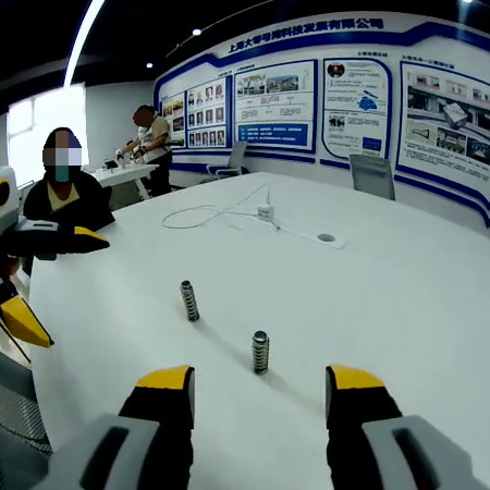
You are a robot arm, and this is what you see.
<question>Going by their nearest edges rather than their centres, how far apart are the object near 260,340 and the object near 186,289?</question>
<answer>About 10.4 cm.</answer>
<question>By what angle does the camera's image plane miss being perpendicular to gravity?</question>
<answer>About 63°.</answer>
